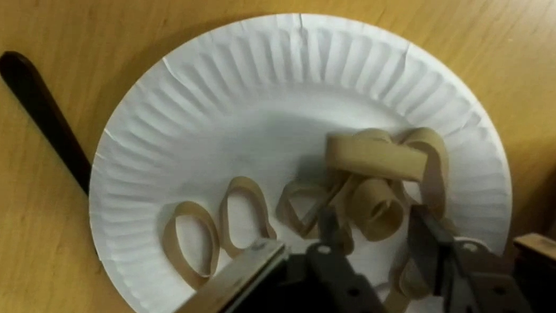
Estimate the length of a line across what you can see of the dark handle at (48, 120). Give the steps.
Actual span ≈ 1.5 cm
Edges: (38, 128), (61, 112)
Span in pixels = √((61 − 38)² + (128 − 112)²) = 28 px
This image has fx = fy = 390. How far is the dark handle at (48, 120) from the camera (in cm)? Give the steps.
Distance = focal length × actual span ÷ span in pixels = 390 × 1.5 ÷ 28 = 20.9 cm
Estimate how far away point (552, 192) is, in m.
0.214
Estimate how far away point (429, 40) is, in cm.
18.2
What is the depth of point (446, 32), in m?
0.180
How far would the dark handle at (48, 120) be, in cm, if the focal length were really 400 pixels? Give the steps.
Distance = focal length × actual span ÷ span in pixels = 400 × 1.5 ÷ 28 = 21.4 cm
